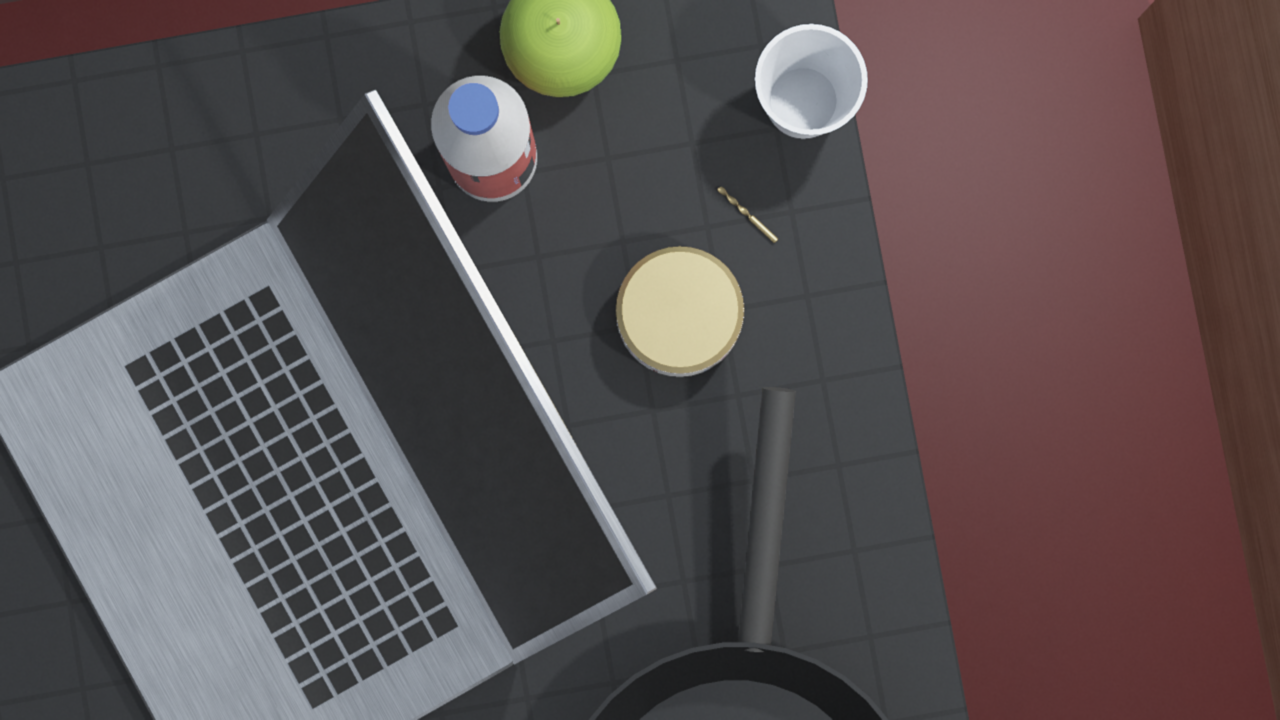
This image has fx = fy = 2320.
(1) Estimate the distance between the camera and the cup at (810, 80). Answer in a sentence.
Solution: That's 5.2 feet.
(2) The bottle at (485, 138) vs pixel (933, 37): is the first one nearer the camera?
Solution: Yes.
(3) What is the distance between the camera and the can at (679, 311)? Tell me briefly.
Solution: 5.1 feet.
(4) How far is the can at (679, 311) to the cup at (810, 80)? Tell me briefly.
Solution: Around 0.6 feet.
(5) How long would a straight line from the bottle at (485, 138) to pixel (873, 110) be? Tell me briefly.
Solution: Roughly 2.7 feet in a straight line.
(6) Pixel (793, 136) to pixel (933, 37), how far? Tell me briefly.
Solution: About 2.2 feet apart.
(7) Range to pixel (4, 323)? Answer in a sentence.
Solution: I'd say 5.2 feet.
(8) Tell me the distance between the camera and pixel (793, 136). Tell me briefly.
Solution: Around 5.2 feet.
